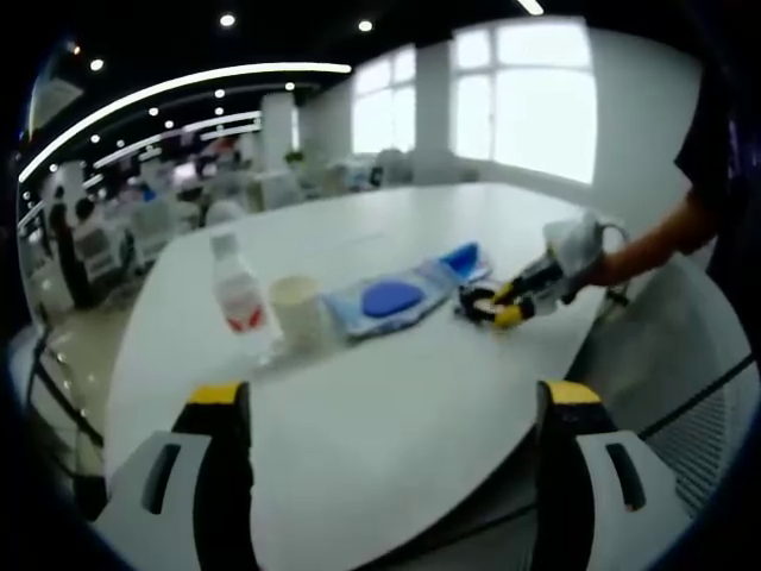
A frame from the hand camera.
Please estimate the real-world length of the white paper cup at (294, 294), taking its longest visible dimension. In millimeters, please. Tell me briefly.
Estimated 98 millimetres.
what depth is the bottle at (239, 294) at
In millimeters, please. Tell me briefly.
Somewhere near 238 millimetres.
What is the distance between the camera and the white paper cup at (294, 294)? In millimeters, please. Tell me briefly.
Close to 307 millimetres.
